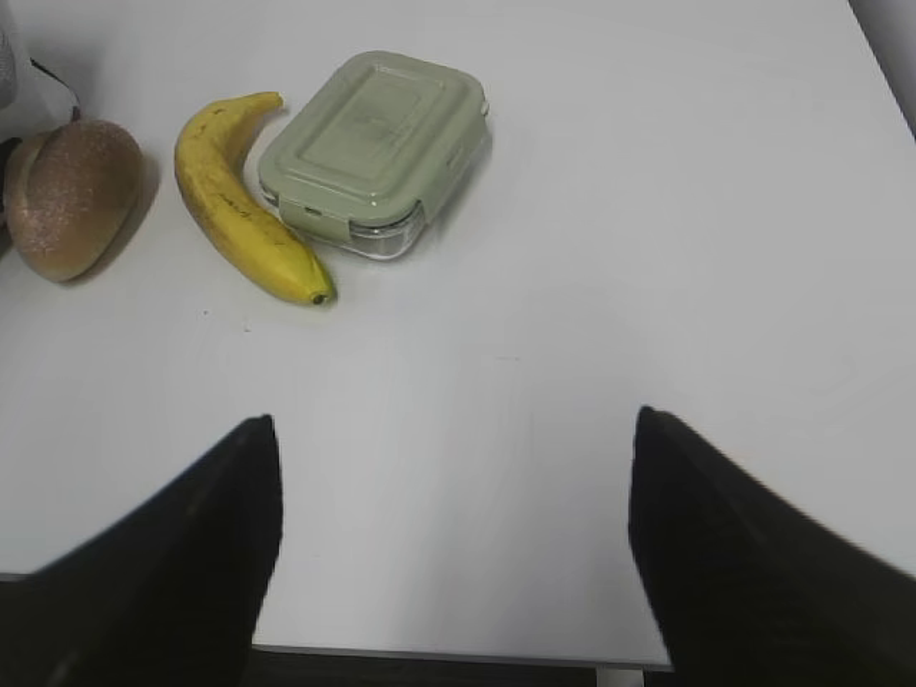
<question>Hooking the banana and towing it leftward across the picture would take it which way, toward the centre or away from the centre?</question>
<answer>away from the centre</answer>
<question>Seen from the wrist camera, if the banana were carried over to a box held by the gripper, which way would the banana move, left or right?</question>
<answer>right</answer>
